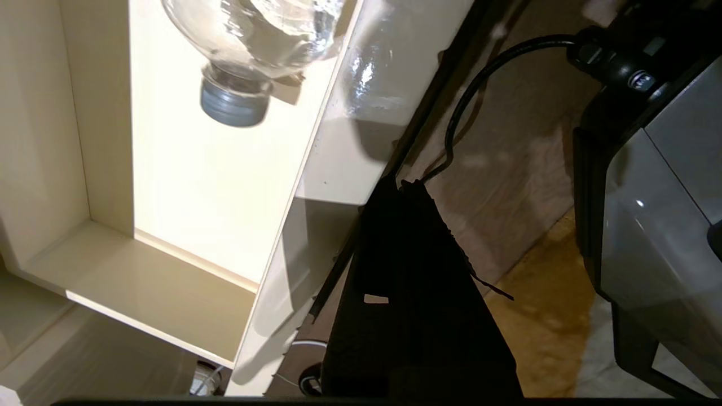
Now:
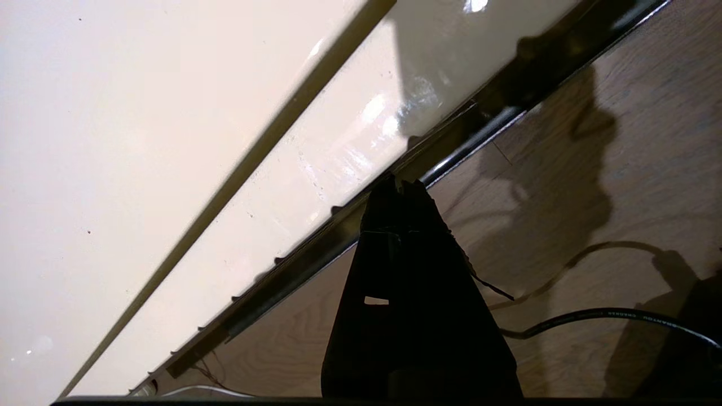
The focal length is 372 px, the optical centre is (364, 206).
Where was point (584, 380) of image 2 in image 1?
[546, 184]
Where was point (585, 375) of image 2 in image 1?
[544, 178]
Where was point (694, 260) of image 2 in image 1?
[596, 17]
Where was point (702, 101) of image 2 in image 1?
out of view
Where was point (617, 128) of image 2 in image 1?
out of view
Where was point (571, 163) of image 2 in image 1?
out of view
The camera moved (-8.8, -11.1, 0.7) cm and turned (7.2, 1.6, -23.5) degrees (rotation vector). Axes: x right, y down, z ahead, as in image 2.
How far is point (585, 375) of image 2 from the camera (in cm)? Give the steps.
Match in image 1: (544, 178)
Lens distortion: small
Without the rotation = (544, 178) rotated by (-7.2, -1.6, 23.5) degrees = (520, 295)
Shift in y = 295 - 375 = -80 px
Pixels from centre = 295 - 206 = 89 px
Depth = (focal length * move down - pixels from centre * move ahead) / shift = (372 * (-11.1) - 89 * 0.7) / (-80) = (-4129.2 - 62.3) / (-80) = -4191.5 / (-80) = 52.4 cm
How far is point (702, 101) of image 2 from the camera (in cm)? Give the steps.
Match in image 1: out of view, so can't triangulate
Depth by eye: about 41.8 cm
